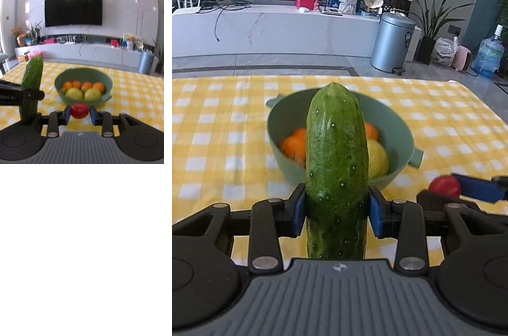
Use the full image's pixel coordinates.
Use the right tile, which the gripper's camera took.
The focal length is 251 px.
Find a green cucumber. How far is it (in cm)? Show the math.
Location: (337, 162)
Edges: (306, 171), (368, 171)
Span in the image = 368 − 306 = 62 px
True span ≈ 3.3 cm
Distance from the camera = focal length × true span ÷ span in the image = 251 × 3.3 ÷ 62 = 13.4 cm
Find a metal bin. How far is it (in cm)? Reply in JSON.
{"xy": [392, 41], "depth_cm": 159.2}
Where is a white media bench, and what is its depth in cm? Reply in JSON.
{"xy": [238, 31], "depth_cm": 145.8}
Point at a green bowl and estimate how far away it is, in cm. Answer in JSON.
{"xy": [400, 138], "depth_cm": 35.2}
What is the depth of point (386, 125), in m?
0.383
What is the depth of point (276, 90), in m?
0.510
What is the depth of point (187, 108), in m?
0.412
